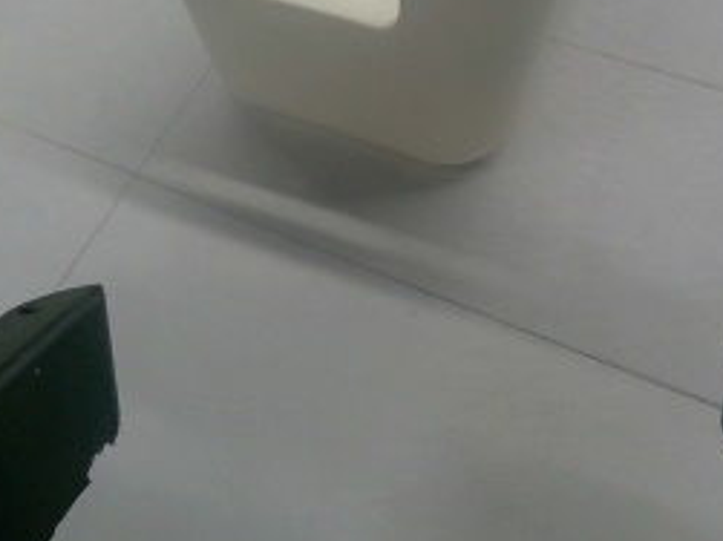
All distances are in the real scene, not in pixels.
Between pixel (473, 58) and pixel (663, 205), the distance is 8 cm.
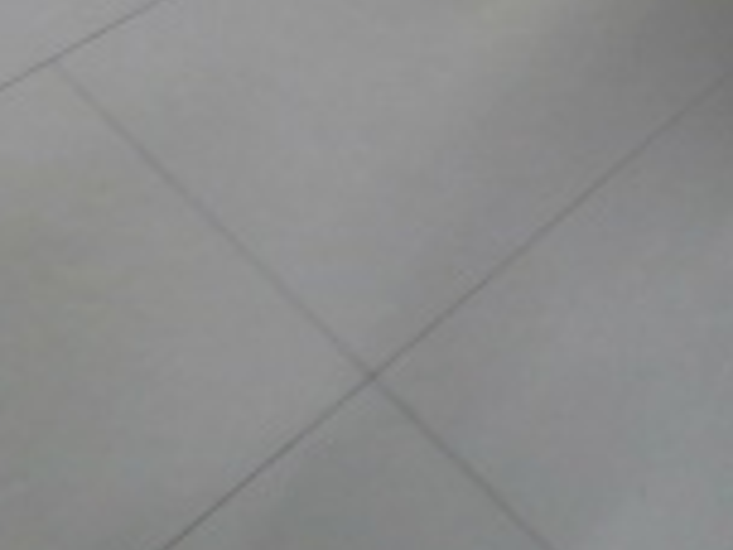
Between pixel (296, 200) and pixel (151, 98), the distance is 4 cm.
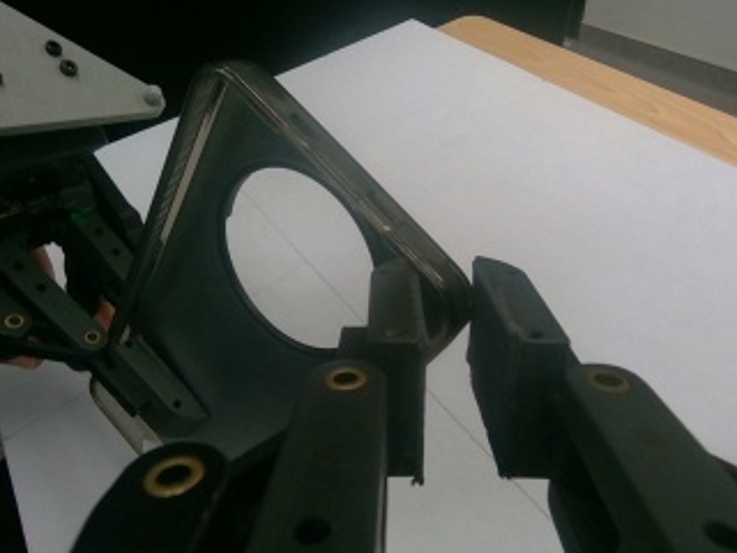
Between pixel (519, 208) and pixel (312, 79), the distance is 27 cm.
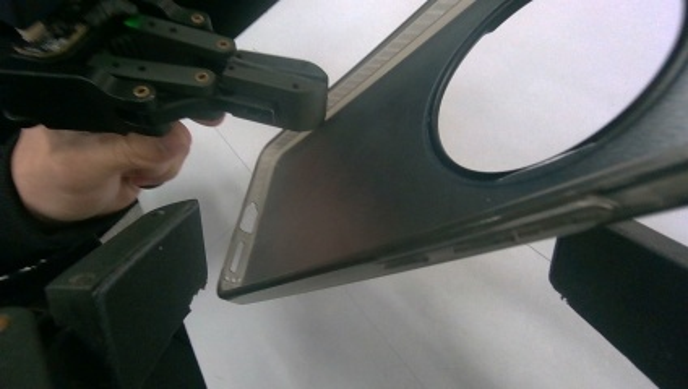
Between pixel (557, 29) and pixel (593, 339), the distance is 21 cm.
